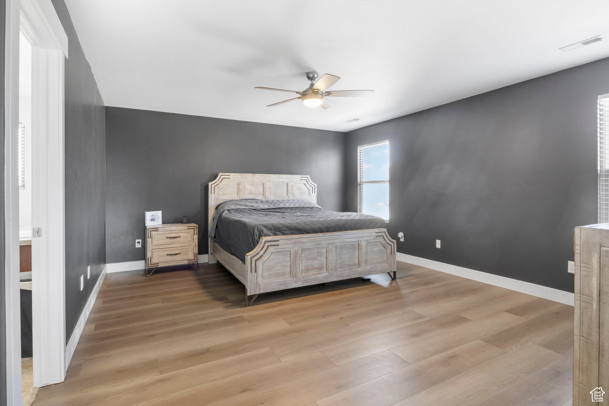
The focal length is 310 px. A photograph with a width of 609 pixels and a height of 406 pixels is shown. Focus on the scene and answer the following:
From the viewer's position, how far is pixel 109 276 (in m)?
4.05

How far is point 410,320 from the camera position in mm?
2635

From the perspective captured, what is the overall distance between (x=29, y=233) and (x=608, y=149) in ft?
17.6

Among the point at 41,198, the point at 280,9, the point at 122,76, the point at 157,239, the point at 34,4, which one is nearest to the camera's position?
the point at 34,4

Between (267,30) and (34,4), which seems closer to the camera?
(34,4)

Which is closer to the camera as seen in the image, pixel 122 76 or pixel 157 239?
pixel 122 76

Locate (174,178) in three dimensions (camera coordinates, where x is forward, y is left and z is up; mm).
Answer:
(4664, 1980, 382)

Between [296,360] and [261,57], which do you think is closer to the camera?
[296,360]

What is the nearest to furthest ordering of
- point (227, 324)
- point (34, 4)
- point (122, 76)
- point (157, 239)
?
point (34, 4) < point (227, 324) < point (122, 76) < point (157, 239)

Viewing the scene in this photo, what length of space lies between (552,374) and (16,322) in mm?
2730

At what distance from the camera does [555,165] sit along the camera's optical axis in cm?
312

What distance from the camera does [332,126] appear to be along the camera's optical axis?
5711 millimetres

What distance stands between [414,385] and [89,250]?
2.87 m

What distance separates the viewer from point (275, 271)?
3.11 m

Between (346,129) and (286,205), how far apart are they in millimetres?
2098

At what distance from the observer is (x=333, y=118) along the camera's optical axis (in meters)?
5.02

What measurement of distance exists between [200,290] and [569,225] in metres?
3.91

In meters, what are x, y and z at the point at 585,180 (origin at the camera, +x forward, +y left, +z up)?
(2.90, -2.67, 0.21)

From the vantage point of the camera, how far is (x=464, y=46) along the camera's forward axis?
2.55 m

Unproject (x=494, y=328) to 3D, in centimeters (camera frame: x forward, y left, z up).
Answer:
(248, -154, -102)

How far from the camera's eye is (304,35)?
7.79ft

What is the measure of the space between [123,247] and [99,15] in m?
3.20

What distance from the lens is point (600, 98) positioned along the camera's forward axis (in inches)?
111
